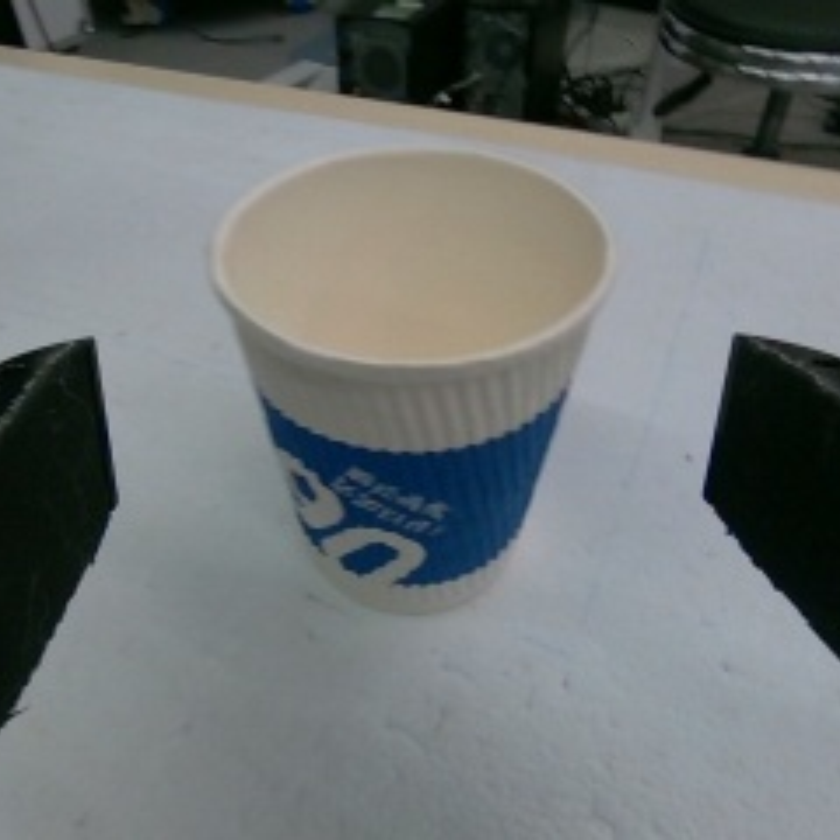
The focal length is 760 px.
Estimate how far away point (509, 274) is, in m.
0.17
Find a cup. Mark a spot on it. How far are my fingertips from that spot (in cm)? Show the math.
Where the fingertips would meet: at (410, 463), depth ≈ 11.2 cm
Cup: at (414, 369), depth ≈ 12.3 cm
Forward = object depth − fingertip depth = 12.3 − 11.2 = 1.1 cm
Right of the fingertips ≈ 0.2 cm
Down from the fingertips ≈ -1.5 cm
Straight-line distance = √(forward² + right² + down²) = √(1.1² + 0.2² + (-1.5)²) = 1.9 cm
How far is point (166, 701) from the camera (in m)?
0.18
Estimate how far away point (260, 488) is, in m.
0.22
